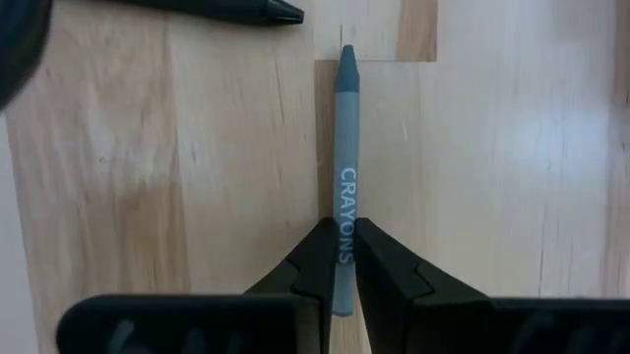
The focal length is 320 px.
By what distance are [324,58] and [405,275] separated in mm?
68

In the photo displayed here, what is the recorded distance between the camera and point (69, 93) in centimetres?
8.8

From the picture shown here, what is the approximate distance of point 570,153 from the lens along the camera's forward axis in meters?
0.121

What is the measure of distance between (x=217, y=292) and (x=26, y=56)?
8.6 centimetres

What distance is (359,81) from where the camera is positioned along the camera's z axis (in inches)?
4.01

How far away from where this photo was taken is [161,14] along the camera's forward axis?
89 millimetres

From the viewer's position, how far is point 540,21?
11.0 cm

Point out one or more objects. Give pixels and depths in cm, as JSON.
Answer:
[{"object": "grey crayon", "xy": [344, 168], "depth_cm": 9.6}]

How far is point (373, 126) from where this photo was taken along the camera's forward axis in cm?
10.5

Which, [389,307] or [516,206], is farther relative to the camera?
[516,206]

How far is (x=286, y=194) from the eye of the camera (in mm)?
103

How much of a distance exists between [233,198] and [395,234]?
0.186ft

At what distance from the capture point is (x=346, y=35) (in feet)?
0.325

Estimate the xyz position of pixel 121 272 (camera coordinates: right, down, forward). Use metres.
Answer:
(-0.061, 0.029, 0.098)

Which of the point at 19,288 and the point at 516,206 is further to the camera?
the point at 516,206

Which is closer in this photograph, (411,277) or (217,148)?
(411,277)

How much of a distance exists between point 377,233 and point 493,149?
0.058m

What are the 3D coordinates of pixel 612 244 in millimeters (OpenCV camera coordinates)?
(123, 27, 131)
